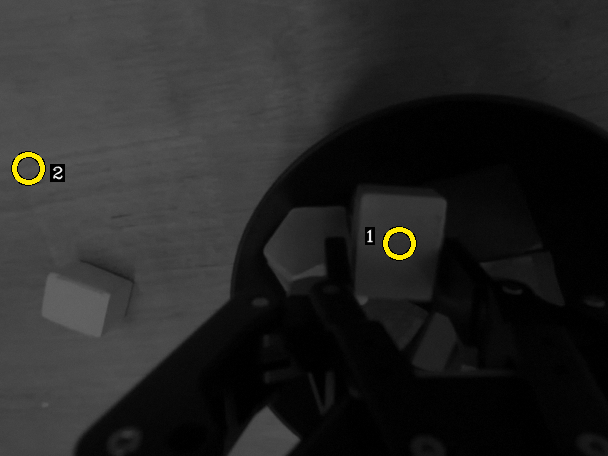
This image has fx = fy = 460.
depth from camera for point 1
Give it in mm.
160 mm
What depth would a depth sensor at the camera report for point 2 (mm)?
255 mm
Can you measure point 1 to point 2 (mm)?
209 mm
